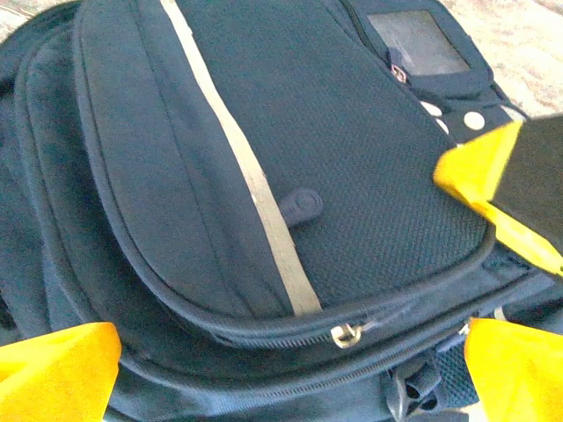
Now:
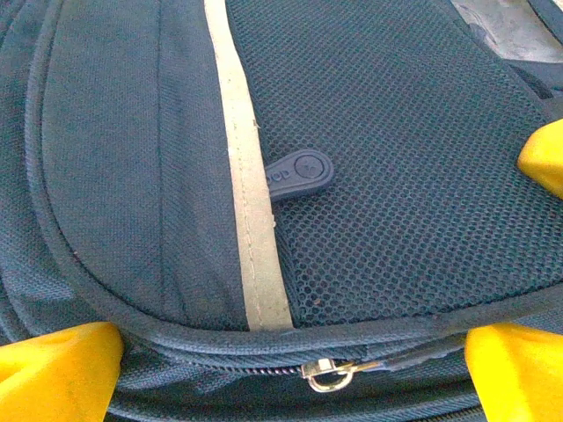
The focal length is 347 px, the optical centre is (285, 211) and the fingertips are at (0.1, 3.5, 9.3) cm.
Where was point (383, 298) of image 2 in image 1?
[369, 282]
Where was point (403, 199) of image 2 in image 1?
[368, 215]
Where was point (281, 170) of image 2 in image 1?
[289, 206]
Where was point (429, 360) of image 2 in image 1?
[401, 315]
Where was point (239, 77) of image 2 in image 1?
[242, 139]
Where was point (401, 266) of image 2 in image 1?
[376, 261]
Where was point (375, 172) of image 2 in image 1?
[347, 198]
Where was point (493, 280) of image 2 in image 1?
[429, 262]
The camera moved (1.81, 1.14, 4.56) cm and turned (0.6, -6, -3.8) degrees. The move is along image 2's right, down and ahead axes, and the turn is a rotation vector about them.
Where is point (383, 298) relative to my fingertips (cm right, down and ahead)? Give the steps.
In image 1: (369, 282)
Lens distortion: too large to triangulate
Depth: about 9.1 cm
Right of the camera = (x - centre x) * depth / focal length = (383 - 285) * 9.1 / 347 = 2.6 cm
Down from the camera = (y - centre y) * depth / focal length = (298 - 211) * 9.1 / 347 = 2.3 cm
From the fingertips = (right, down, depth) - fingertips = (2.6, 2.3, 9.1) - (0.1, 3.5, 9.3) = (2.5, -1.2, -0.2) cm
Between the fingers? maybe
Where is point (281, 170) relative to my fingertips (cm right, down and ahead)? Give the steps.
In image 1: (289, 206)
Lens distortion: small
Corrected for the turn = (289, 206) rotated by (-0.6, 6, 3.8) degrees = (326, 211)
Parallax in x = 326 - 281 = 45 px
Pixels from centre = 326 - 285 = 41 px
Depth = (focal length * move right - pixels from centre * move ahead) / parallax = (347 * 1.81 - 41 * 4.56) / 45 = (628.07 - 186.96) / 45 = 441.11 / 45 = 9.8 cm
Right of the camera = (x - centre x) * depth / focal length = (281 - 285) * 9.8 / 347 = -0.1 cm
Down from the camera = (y - centre y) * depth / focal length = (170 - 211) * 9.8 / 347 = -1.2 cm
From the fingertips = (right, down, depth) - fingertips = (-0.1, -1.2, 9.8) - (0.1, 3.5, 9.3) = (-0.2, -4.7, 0.5) cm
Between the fingers? no
